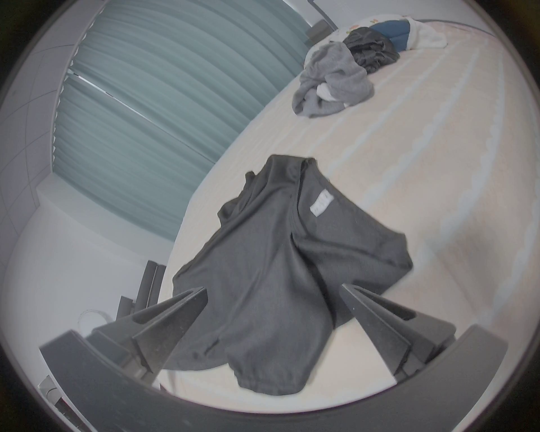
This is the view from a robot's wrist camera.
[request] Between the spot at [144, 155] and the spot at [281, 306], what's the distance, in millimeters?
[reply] 1925 mm
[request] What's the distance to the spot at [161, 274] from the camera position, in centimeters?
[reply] 177.8 cm
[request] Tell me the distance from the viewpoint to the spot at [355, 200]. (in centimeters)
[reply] 14.4 cm
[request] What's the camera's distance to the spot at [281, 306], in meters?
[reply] 0.139 m
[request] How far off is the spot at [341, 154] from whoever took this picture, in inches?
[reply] 7.3 in
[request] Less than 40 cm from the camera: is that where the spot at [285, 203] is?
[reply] yes
